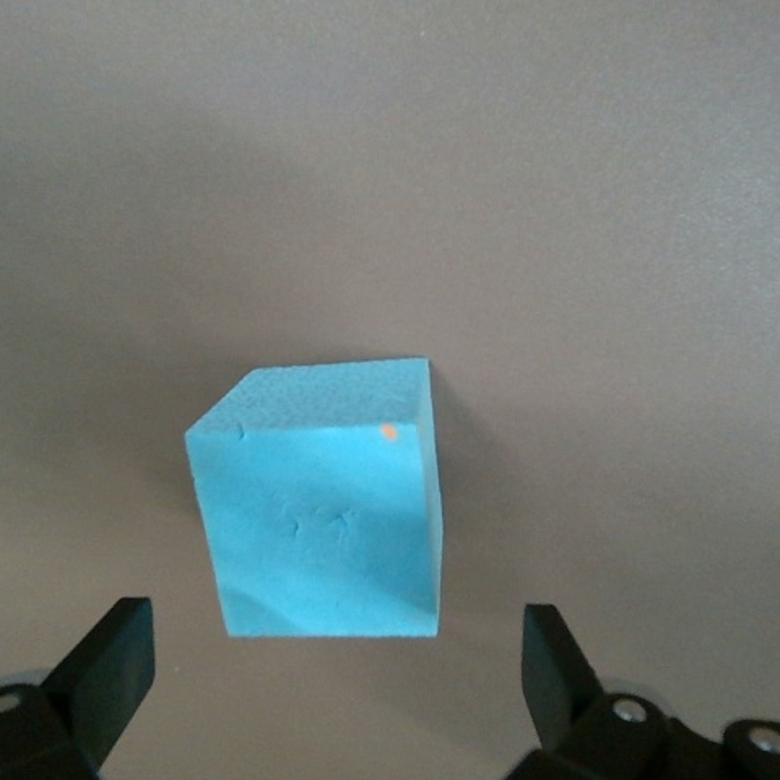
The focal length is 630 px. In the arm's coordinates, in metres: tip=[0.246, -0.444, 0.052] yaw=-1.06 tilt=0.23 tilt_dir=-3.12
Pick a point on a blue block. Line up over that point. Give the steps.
Blue block: at (322, 506)
Spot straight below the gripper: (340, 630)
Offset right in the image: about -0.004 m
Offset up in the image: about 0.036 m
Image right, in the arm's axes = (cos(yaw), sin(yaw)) = (cos(-1.06), sin(-1.06)) = (0.489, -0.872)
Image up, in the arm's axes = (-sin(yaw), cos(yaw)) = (0.872, 0.489)
Move = offset right * image right + offset up * image up = -0.004 * (0.489, -0.872) + 0.036 * (0.872, 0.489) = (0.029, 0.021) m
Target = tip + move = (0.246, -0.444) + (0.029, 0.021) = (0.275, -0.423) m
Length of the move = sqrt(0.029^2 + 0.021^2) = 0.036 m
Lined up before moving (within 0.02 m)? 0.036 >= 0.02, so no
